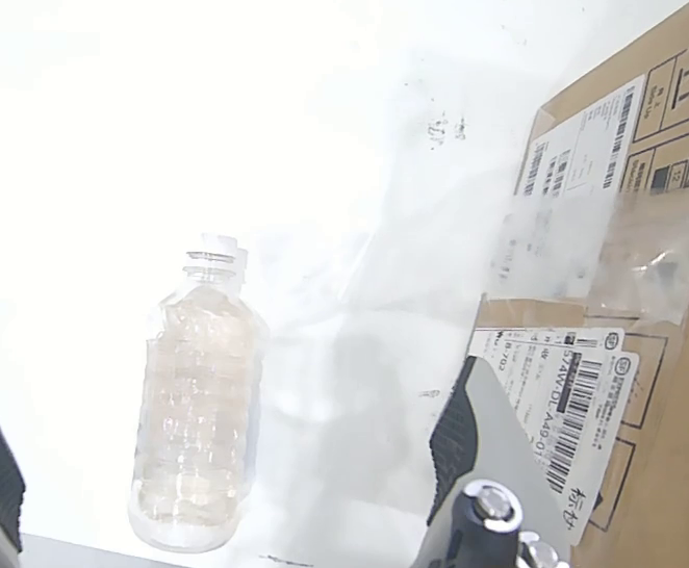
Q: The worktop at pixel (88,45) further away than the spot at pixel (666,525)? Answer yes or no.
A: Yes
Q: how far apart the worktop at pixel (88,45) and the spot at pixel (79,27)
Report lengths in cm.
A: 1.3
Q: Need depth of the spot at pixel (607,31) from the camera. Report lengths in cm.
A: 36.6
